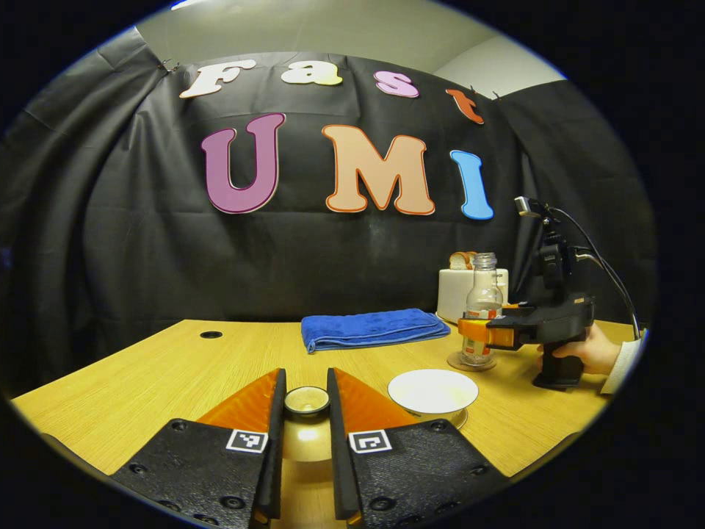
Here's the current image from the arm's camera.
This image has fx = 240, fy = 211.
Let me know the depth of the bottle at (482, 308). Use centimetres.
30
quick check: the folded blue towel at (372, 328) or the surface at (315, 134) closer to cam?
folded blue towel at (372, 328)
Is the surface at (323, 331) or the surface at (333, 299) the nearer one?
surface at (323, 331)
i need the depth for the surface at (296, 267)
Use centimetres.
62
